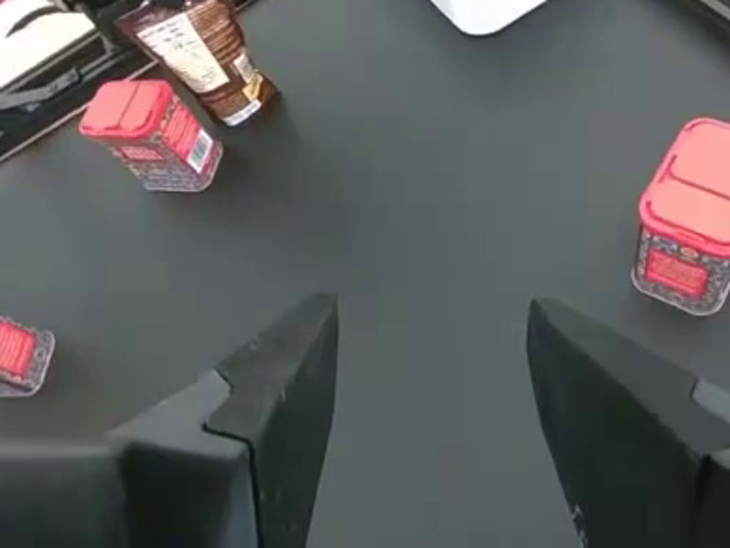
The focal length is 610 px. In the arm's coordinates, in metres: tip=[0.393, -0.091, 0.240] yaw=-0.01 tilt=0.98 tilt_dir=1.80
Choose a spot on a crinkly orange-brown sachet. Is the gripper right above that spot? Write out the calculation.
Crinkly orange-brown sachet: pixel (199, 45)
Going straight down, the gripper lands at: (568, 500)
Error right in the picture ~ -0.202 m
Error up in the picture ~ 0.297 m
Picture right, in the arm's axes = (cos(yaw), sin(yaw)) = (cos(-0.01), sin(-0.01)) = (1.000, -0.010)
Picture up, in the arm's axes = (-sin(yaw), cos(yaw)) = (0.010, 1.000)
Move = error right * picture right + error up * picture up = -0.202 * (1.000, -0.010) + 0.297 * (0.010, 1.000) = (-0.199, 0.299) m
New position = tip + move = (0.393, -0.091) + (-0.199, 0.299) = (0.194, 0.208) m
Length of the move = sqrt((-0.199)**2 + 0.299**2) = 0.359 m
Lined up (within 0.02 m)? 0.359 >= 0.02, so no
